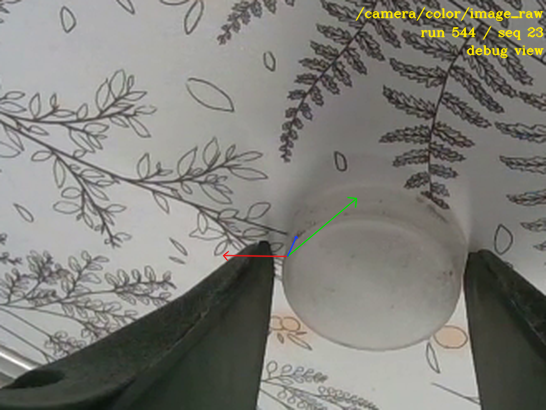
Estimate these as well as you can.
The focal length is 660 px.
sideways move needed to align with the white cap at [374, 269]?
right 0.2 cm

